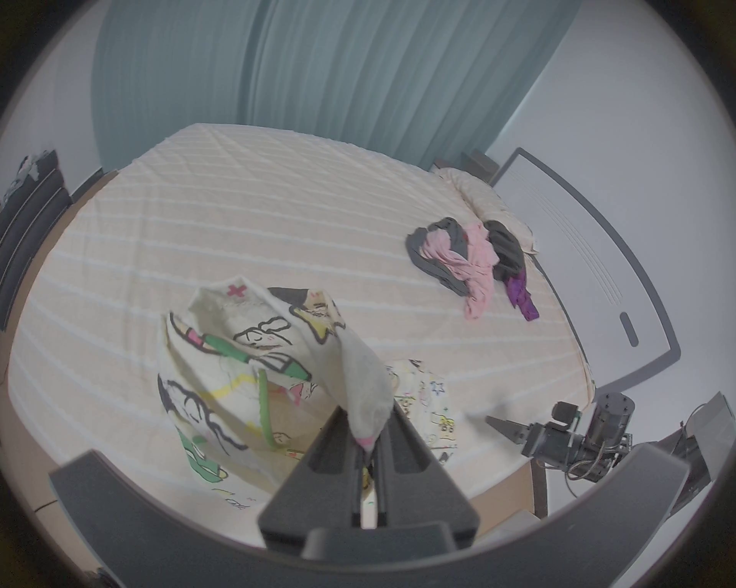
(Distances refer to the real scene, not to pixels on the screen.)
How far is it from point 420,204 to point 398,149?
83.3 centimetres

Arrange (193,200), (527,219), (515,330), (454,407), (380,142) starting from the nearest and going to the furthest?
(454,407) < (193,200) < (515,330) < (527,219) < (380,142)

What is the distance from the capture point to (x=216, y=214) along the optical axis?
38.7cm

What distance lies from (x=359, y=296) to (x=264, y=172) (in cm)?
53.1

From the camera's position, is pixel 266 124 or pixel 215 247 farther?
pixel 266 124

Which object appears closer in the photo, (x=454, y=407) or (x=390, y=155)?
(x=454, y=407)

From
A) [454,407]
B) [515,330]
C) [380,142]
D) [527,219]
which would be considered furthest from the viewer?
[380,142]

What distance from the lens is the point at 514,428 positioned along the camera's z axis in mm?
201

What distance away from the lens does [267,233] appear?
408mm

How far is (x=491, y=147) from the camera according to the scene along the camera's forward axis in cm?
120.0

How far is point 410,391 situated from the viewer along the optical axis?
0.965 ft

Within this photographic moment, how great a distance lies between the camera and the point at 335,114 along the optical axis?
99.3 cm

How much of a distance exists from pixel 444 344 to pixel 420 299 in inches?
4.57

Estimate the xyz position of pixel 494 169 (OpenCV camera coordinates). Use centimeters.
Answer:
(95.0, -92.6, 116.7)

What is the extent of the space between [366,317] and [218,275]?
0.290m

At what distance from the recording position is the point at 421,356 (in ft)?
1.206

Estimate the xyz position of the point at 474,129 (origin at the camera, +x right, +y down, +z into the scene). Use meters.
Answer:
(0.838, -1.276, 1.143)

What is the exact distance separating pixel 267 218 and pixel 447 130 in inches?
59.59

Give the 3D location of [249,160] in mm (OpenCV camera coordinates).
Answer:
(-415, -478, 564)

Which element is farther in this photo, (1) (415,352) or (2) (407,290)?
(2) (407,290)

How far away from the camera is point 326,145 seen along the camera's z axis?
32.69 inches

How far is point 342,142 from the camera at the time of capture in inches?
36.63

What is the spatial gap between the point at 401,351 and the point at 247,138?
3.503 feet
